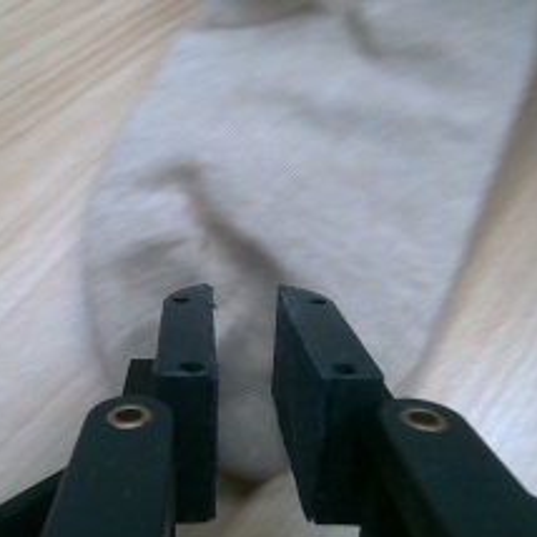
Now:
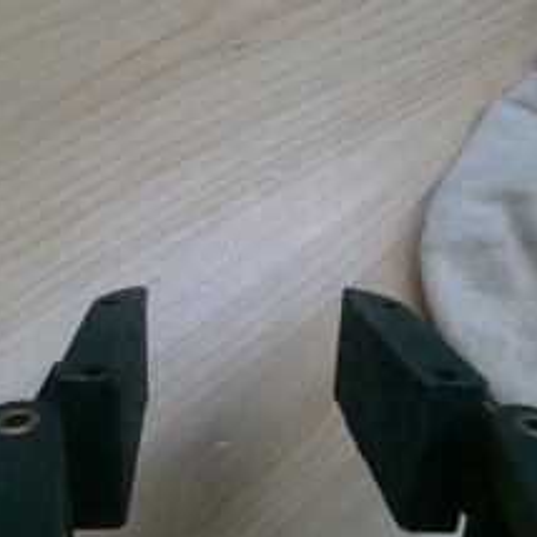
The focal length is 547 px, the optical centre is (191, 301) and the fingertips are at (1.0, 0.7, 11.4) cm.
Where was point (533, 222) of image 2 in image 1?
[210, 202]
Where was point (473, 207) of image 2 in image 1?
[139, 200]
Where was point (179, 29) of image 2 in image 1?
out of view
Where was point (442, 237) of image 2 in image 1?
[104, 252]
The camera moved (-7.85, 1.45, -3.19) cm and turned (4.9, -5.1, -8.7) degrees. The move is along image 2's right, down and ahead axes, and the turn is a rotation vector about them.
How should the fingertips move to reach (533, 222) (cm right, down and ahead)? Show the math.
Match in image 1: (210, 202)
Lens distortion: small
Corrected for the turn = (210, 202) rotated by (-4.9, 5.1, 8.7) degrees = (270, 257)
Parallax in x = 270 - 533 = -263 px
Pixels from centre = 270 - 191 = 79 px
Depth = (focal length * move right - pixels from centre * move ahead) / parallax = (547 * (-7.85) - 79 * (-3.19)) / (-263) = (-4293.95 - (-252.01)) / (-263) = -4041.94 / (-263) = 15.4 cm
Right of the camera = (x - centre x) * depth / focal length = (533 - 191) * 15.4 / 547 = 9.6 cm
Down from the camera = (y - centre y) * depth / focal length = (222 - 301) * 15.4 / 547 = -2.2 cm
From the fingertips = (right, down, depth) - fingertips = (9.6, -2.2, 15.4) - (1.0, 0.7, 11.4) = (8.6, -2.9, 4.0) cm
Between the fingers? no
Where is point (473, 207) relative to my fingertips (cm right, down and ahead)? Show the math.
Match in image 1: (139, 200)
Lens distortion: small
Corrected for the turn = (139, 200) rotated by (-4.9, 5.1, 8.7) degrees = (200, 245)
Parallax in x = 200 - 473 = -273 px
Pixels from centre = 200 - 191 = 9 px
Depth = (focal length * move right - pixels from centre * move ahead) / parallax = (547 * (-7.85) - 9 * (-3.19)) / (-273) = (-4293.95 - (-28.71)) / (-273) = -4265.24 / (-273) = 15.6 cm
Right of the camera = (x - centre x) * depth / focal length = (473 - 191) * 15.6 / 547 = 8.0 cm
Down from the camera = (y - centre y) * depth / focal length = (207 - 301) * 15.6 / 547 = -2.7 cm
From the fingertips = (right, down, depth) - fingertips = (8.0, -2.7, 15.6) - (1.0, 0.7, 11.4) = (7.0, -3.4, 4.2) cm
Between the fingers? no
